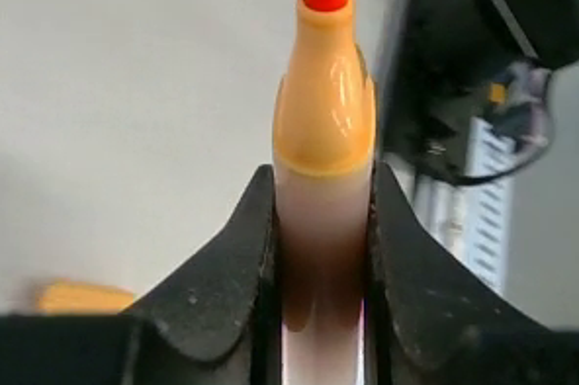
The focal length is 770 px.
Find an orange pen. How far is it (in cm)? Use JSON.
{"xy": [327, 106], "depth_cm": 9.9}
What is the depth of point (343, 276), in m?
0.120
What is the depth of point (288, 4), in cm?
48.9
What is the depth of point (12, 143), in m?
0.340
